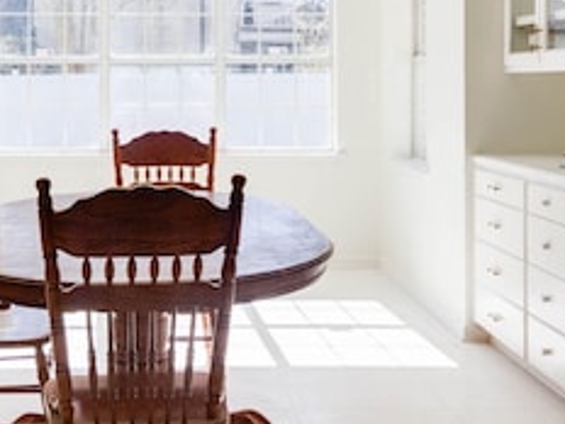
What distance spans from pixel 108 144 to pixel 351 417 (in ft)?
9.59

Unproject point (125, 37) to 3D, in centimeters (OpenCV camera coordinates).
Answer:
(-106, -117, 576)

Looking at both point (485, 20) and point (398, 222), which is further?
point (398, 222)

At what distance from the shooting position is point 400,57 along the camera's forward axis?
5.69 meters

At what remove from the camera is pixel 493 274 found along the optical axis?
428 centimetres

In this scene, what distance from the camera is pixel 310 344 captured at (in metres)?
4.37

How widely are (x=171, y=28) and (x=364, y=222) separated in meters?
1.83

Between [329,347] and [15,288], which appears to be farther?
[329,347]

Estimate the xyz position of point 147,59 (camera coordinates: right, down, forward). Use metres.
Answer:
(-0.91, -1.02, 5.79)

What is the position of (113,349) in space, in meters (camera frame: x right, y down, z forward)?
(-0.40, 0.32, 2.11)

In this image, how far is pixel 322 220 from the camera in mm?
5960

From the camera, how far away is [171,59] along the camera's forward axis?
19.1 feet

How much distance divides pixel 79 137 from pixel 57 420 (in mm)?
3881

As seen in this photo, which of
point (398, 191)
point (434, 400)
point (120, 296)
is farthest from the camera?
point (398, 191)

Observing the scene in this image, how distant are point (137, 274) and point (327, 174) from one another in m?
3.79

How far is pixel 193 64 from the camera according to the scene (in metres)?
5.85

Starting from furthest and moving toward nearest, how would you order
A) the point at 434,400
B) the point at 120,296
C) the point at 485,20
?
the point at 485,20 > the point at 434,400 > the point at 120,296

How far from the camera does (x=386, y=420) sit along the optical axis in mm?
3470

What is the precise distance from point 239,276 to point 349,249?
376 centimetres

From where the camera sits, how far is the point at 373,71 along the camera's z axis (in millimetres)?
5920

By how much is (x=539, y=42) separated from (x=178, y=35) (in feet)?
8.38

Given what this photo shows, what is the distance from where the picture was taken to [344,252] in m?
6.01

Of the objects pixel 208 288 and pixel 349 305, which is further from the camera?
pixel 349 305
